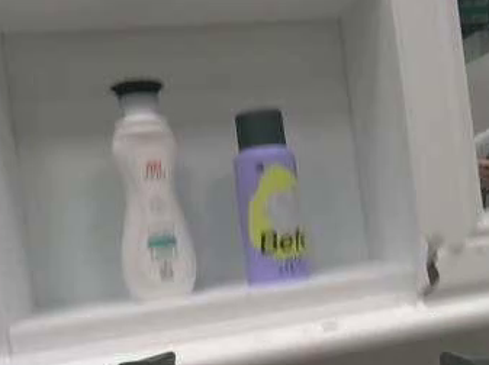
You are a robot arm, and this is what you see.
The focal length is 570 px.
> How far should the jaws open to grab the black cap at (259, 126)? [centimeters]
3.3
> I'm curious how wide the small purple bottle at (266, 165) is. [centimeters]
4.2
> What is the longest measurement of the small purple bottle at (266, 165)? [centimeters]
12.3
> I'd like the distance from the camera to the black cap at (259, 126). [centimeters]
40.8
